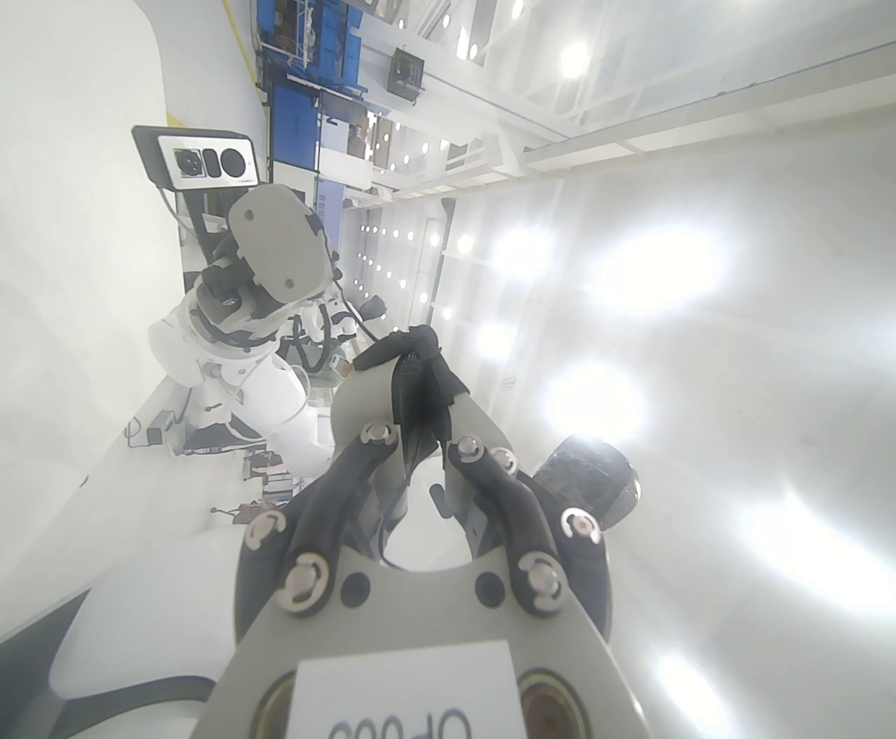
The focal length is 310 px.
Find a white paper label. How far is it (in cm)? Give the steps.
Pixel: (401, 688)
Edges: (292, 689), (517, 689)
Size in pixels = 517 - 292 = 225 px
Actual size ~ 3.5 cm
Distance from the camera = focal length * actual size / size in pixels = 310 * 3.5 / 225 = 4.8 cm
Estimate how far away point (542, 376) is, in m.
5.019
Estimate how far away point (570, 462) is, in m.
0.646
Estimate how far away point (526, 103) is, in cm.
475.9
